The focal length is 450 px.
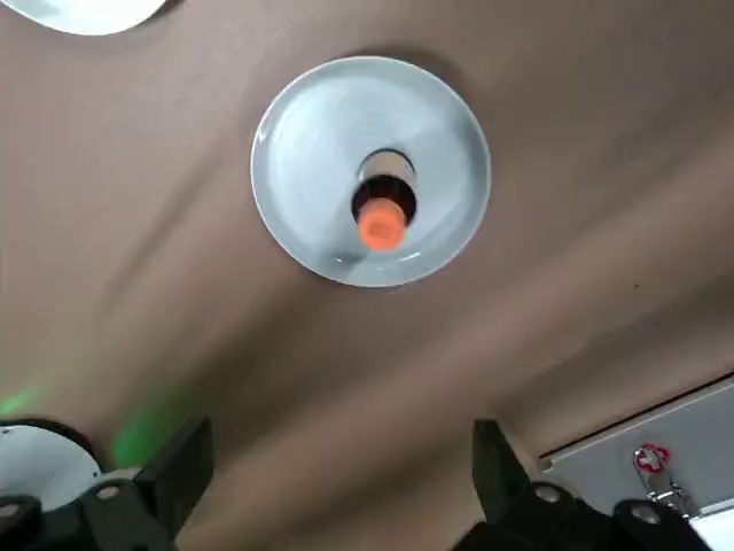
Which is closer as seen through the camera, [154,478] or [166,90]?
[154,478]

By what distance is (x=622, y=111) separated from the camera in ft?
1.029

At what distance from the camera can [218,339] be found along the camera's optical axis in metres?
0.470

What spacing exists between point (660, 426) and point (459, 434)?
210 mm

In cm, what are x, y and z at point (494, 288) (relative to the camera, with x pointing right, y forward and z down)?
(11.6, 40.9, 0.6)

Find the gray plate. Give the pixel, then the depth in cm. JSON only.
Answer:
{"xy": [296, 149], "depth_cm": 34.1}

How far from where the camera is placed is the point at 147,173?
367 mm

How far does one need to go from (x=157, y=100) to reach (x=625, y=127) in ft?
1.136

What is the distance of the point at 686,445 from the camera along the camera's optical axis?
0.429 m

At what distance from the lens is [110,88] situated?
1.081ft

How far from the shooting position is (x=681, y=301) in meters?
0.402

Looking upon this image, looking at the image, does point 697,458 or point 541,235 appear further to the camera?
point 697,458

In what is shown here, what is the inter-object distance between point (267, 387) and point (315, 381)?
0.058 m

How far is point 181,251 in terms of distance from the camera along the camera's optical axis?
41.0 cm

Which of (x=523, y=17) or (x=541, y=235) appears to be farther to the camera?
(x=541, y=235)

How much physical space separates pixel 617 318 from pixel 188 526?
70.7 centimetres

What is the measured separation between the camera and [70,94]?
33.4cm

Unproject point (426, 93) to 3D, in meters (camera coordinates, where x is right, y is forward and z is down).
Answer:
(0.039, 0.306, -0.130)
